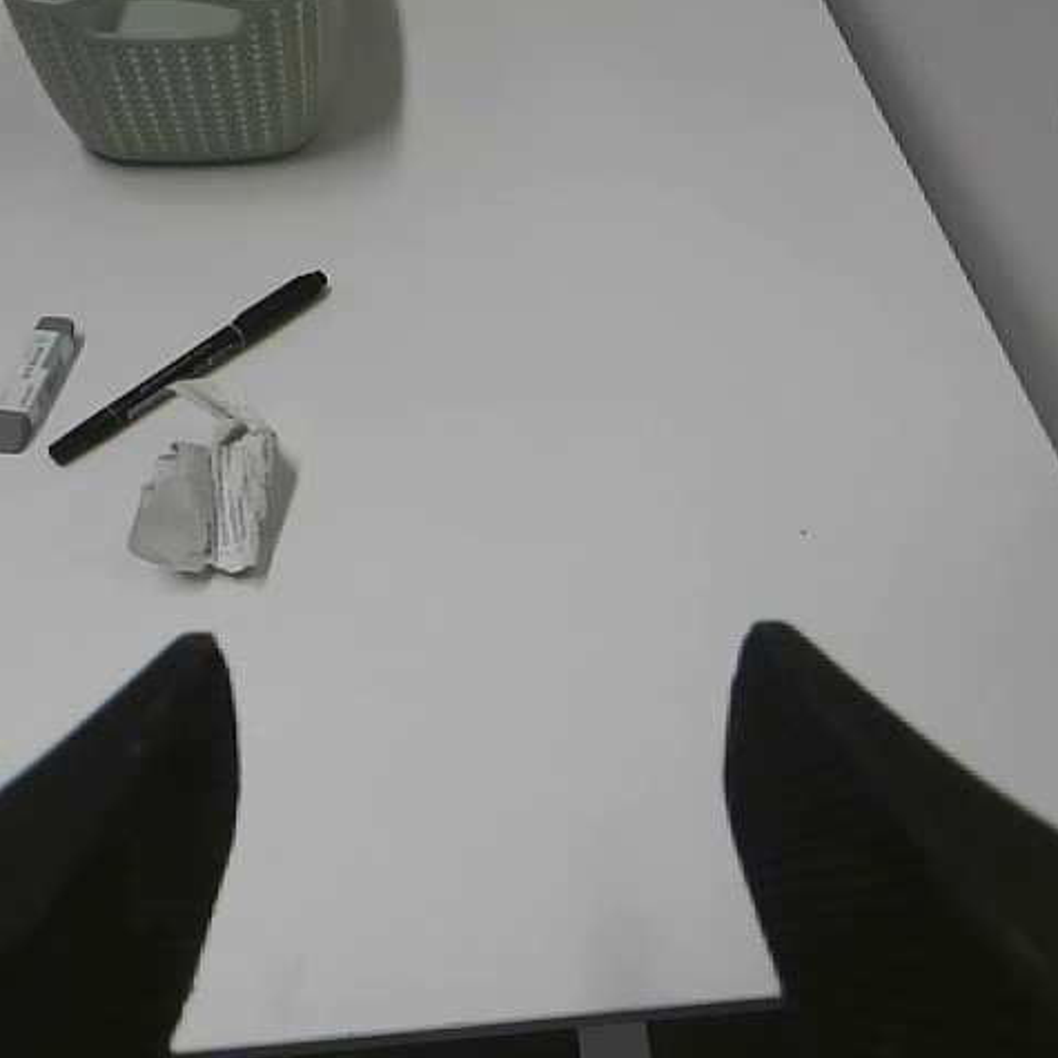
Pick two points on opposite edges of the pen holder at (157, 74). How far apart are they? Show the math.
Actual size ~ 12.9 cm
Opposite edges: (38, 76), (332, 76)
Size in pixels = 332 - 38 = 294 px
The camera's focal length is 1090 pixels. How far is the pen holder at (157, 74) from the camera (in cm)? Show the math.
Distance from the camera = focal length * actual size / size in pixels = 1090 * 12.9 / 294 = 47.8 cm
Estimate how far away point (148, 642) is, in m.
0.37
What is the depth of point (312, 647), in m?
0.37
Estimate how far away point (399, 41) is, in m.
0.60
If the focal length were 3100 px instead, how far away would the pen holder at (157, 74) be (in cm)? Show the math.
Distance from the camera = focal length * actual size / size in pixels = 3100 * 12.9 / 294 = 136.0 cm
